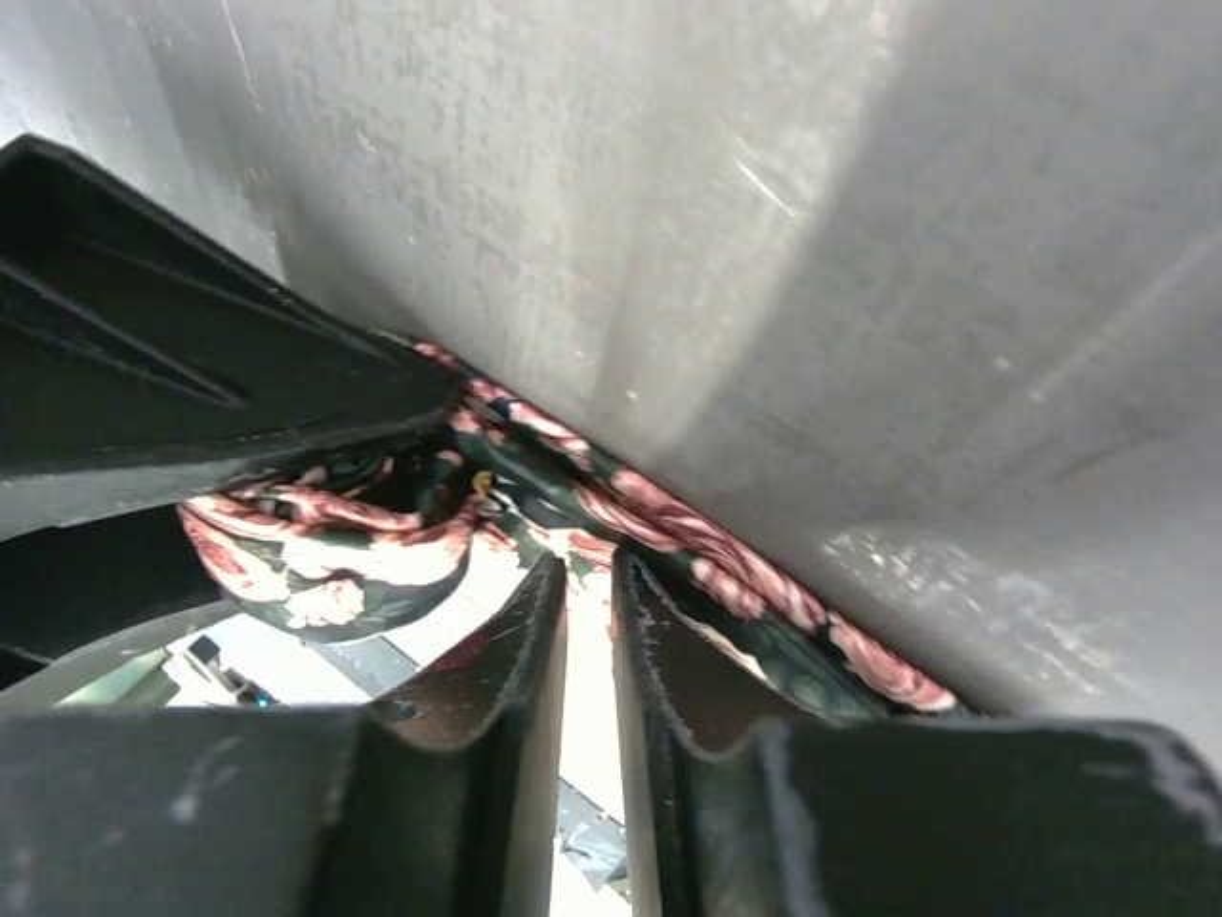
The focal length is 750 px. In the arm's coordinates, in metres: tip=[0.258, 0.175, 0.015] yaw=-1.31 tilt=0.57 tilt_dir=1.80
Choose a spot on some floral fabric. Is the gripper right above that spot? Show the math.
Floral fabric: at (346, 549)
Spot straight below the gripper: (592, 566)
Error right in the picture: about -0.032 m
Error up in the picture: about 0.017 m
Picture right, in the arm's axes = (cos(yaw), sin(yaw)) = (cos(-1.31), sin(-1.31)) = (0.258, -0.966)
Picture up, in the arm's axes = (-sin(yaw), cos(yaw)) = (0.966, 0.258)
Move = error right * picture right + error up * picture up = -0.032 * (0.258, -0.966) + 0.017 * (0.966, 0.258) = (0.008, 0.035) m
New position = tip + move = (0.258, 0.175) + (0.008, 0.035) = (0.266, 0.210) m
Distance to move = sqrt(0.008^2 + 0.035^2) = 0.036 m
Lined up (within 0.02 m)? 0.036 >= 0.02, so no
